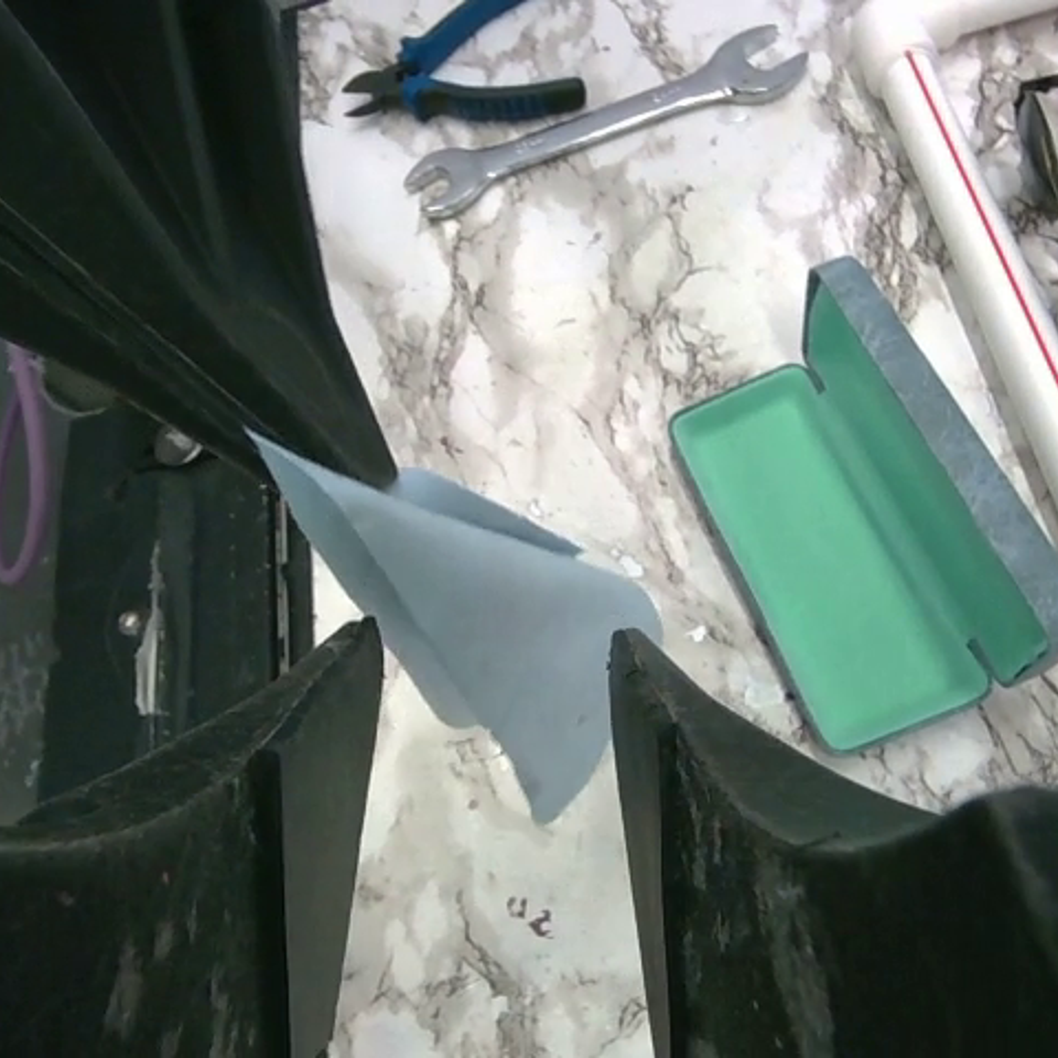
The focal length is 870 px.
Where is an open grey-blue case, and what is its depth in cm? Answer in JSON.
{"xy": [871, 519], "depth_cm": 35.5}
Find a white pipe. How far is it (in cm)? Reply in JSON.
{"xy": [1037, 355], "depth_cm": 34.3}
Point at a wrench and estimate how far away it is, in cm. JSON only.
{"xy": [607, 122], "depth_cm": 47.5}
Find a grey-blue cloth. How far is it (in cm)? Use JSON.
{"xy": [477, 591], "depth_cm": 14.7}
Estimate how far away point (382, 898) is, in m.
0.36
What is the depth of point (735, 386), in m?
0.38
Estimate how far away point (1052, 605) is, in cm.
25.7
